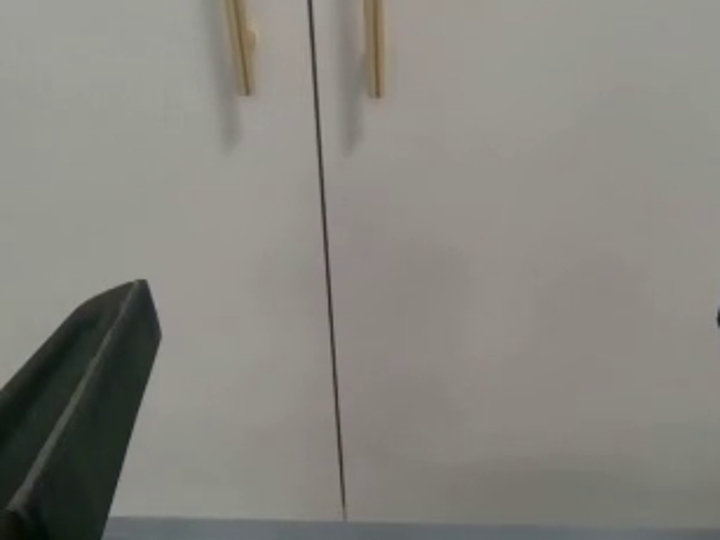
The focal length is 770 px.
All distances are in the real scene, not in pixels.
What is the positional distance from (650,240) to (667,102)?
101 millimetres

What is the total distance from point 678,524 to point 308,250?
45.3 cm

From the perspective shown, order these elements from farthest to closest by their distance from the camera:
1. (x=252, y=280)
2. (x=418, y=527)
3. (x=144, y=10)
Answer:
(x=418, y=527), (x=252, y=280), (x=144, y=10)

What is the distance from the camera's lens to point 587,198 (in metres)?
0.516

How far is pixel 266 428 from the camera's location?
2.114ft

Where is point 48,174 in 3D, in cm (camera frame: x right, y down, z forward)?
(-21.1, -6.3, 52.5)

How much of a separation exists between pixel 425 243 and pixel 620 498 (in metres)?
0.332

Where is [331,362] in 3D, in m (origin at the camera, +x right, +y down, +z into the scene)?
(-0.023, 0.075, 0.601)

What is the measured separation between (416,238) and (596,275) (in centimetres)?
13.6

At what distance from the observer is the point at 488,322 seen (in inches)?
22.69

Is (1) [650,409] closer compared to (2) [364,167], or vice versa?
(2) [364,167]

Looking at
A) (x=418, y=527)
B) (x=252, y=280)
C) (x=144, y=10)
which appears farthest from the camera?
(x=418, y=527)

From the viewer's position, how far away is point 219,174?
0.519 meters

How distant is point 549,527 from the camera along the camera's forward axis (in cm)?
70.9

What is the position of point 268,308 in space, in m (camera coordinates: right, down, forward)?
(-0.069, 0.030, 0.575)

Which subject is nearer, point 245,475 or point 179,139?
point 179,139

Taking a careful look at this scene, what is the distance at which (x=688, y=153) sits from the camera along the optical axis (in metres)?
0.496

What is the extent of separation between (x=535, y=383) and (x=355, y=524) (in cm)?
24.0

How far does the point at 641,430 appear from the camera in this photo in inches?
24.90

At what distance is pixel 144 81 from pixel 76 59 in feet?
0.137

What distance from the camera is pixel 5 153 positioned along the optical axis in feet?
1.702

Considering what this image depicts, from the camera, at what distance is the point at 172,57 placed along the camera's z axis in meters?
0.478

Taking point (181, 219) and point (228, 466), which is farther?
point (228, 466)
